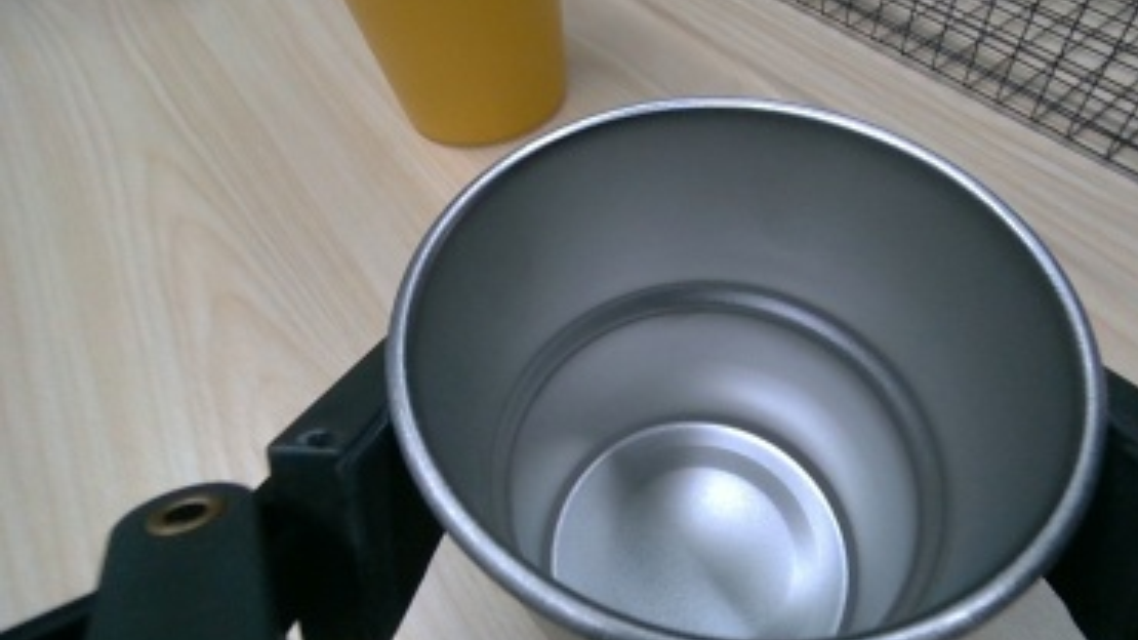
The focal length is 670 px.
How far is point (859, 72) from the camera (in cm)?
24.6
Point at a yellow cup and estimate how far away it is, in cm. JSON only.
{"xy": [444, 29], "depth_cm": 19.2}
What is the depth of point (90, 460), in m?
0.164
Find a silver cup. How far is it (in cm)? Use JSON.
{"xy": [745, 398], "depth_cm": 12.6}
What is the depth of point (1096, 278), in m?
0.184
